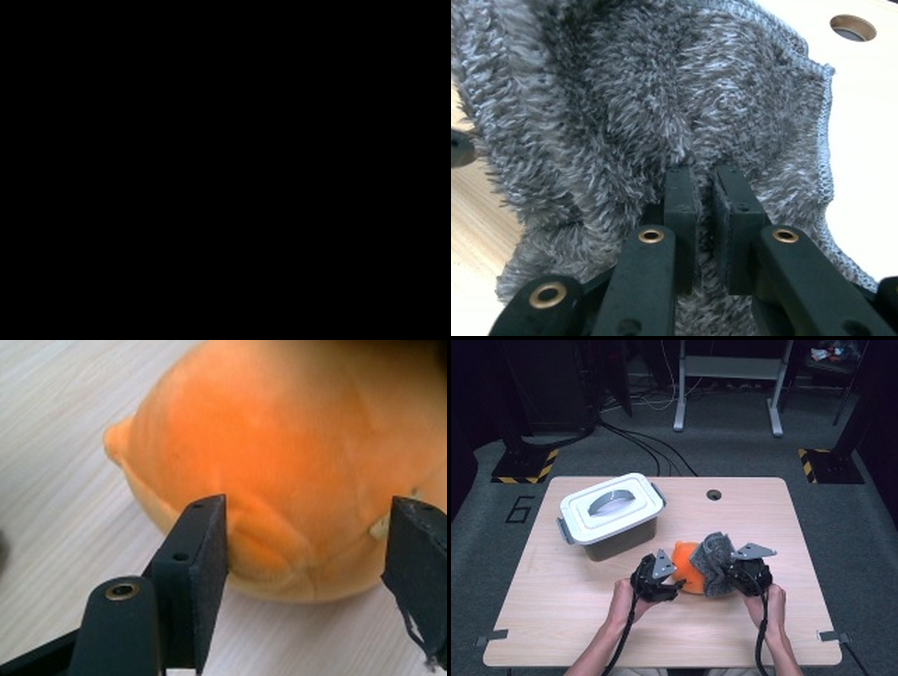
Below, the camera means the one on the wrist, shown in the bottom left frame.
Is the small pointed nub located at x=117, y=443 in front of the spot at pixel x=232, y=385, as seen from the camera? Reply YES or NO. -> NO
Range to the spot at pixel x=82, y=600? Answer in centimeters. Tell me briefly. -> Along the camera's viewing axis, the spot at pixel x=82, y=600 is 20.5 cm out.
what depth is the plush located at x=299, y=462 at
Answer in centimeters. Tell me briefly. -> Relative to the camera, the plush located at x=299, y=462 sits at a depth of 13.2 cm.
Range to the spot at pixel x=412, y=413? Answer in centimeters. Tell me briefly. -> Measured from the camera, the spot at pixel x=412, y=413 is 13.3 cm away.
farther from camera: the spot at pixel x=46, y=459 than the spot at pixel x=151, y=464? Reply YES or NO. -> YES
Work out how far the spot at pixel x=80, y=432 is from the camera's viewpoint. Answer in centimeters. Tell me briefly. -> The camera is separated from the spot at pixel x=80, y=432 by 27.9 cm.
